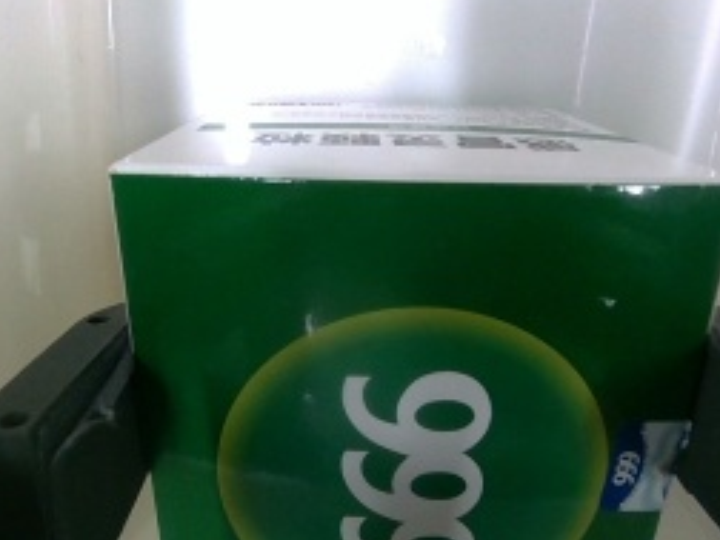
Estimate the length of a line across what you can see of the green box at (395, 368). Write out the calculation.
Real span ~ 7.1 cm
Edges: (144, 368), (698, 368)
Span in the image = 698 - 144 = 554 px
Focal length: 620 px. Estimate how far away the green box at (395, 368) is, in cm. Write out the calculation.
Depth = focal length * real span / span in the image = 620 * 7.1 / 554 = 7.9 cm
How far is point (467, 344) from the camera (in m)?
0.08
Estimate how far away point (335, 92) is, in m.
0.15
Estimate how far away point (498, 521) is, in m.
0.08
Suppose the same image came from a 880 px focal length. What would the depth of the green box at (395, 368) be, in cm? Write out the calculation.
Depth = focal length * real span / span in the image = 880 * 7.1 / 554 = 11.3 cm
